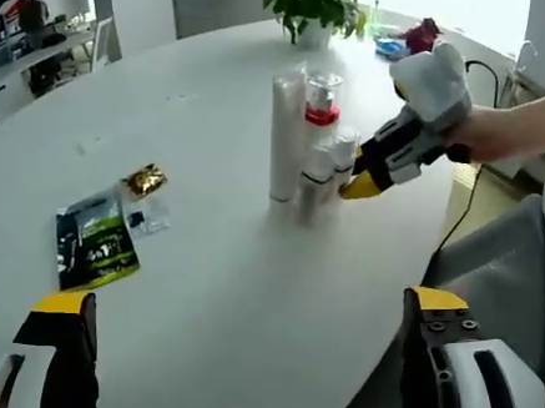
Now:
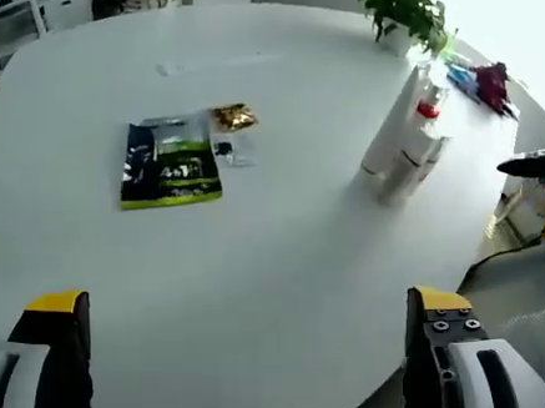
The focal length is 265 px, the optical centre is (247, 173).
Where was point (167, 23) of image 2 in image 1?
[85, 92]
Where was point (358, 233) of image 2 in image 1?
[282, 268]
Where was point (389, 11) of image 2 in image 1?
[297, 9]
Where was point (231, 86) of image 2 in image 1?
[144, 146]
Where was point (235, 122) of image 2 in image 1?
[145, 187]
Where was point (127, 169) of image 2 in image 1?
[60, 259]
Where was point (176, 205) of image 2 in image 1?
[104, 284]
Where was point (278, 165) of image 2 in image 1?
[190, 220]
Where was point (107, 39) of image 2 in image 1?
[34, 125]
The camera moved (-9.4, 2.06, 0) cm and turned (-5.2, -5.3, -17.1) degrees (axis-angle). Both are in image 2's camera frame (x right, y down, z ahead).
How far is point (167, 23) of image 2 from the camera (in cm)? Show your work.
Same point in image 1: (85, 92)
Lens distortion: too large to triangulate
Depth by eye ≈ 71.6 cm
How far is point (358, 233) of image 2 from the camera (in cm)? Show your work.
Same point in image 1: (282, 268)
Lens distortion: too large to triangulate
Depth by eye ≈ 28.3 cm
